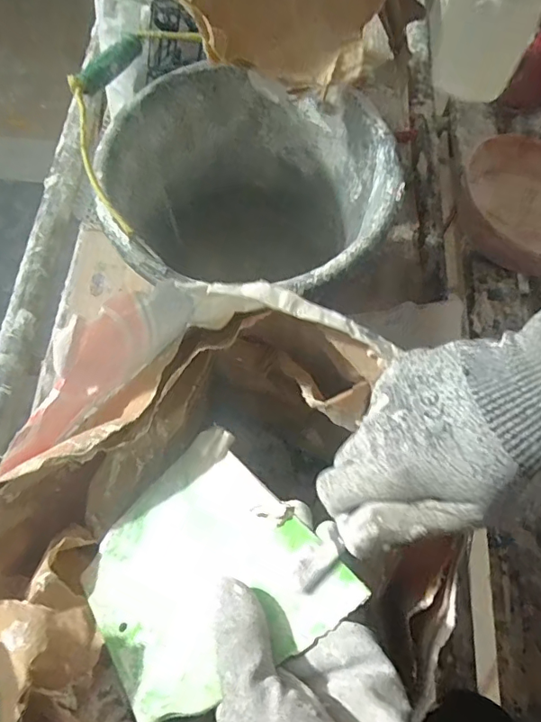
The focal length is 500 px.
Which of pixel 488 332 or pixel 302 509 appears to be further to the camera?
pixel 488 332

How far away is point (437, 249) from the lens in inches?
27.73

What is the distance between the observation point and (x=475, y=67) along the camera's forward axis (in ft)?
1.51

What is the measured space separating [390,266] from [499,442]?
17.90 inches

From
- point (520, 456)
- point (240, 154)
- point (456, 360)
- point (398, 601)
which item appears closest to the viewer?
point (520, 456)

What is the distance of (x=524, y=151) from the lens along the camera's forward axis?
2.397 feet

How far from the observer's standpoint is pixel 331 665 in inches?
9.71

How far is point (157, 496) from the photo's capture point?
1.167ft

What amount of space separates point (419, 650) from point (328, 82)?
44.7cm

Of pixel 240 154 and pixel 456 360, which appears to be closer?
pixel 456 360

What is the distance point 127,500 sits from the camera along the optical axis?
37.5cm

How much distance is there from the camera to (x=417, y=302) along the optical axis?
0.66 m

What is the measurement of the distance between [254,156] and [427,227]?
0.28m

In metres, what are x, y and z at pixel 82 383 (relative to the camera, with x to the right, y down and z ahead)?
(-0.128, 0.016, 0.343)

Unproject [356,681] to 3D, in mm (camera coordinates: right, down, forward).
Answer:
(41, 151, 237)

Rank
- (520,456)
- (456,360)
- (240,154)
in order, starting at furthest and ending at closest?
(240,154)
(456,360)
(520,456)

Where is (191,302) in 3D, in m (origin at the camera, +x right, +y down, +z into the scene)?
(-0.055, -0.040, 0.347)

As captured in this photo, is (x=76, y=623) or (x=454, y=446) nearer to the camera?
(x=454, y=446)

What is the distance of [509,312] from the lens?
0.67 meters

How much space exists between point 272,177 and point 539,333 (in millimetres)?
427

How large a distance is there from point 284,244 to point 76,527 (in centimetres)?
43.8

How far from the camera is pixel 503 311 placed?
67.2cm

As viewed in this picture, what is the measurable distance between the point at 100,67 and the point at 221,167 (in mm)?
190
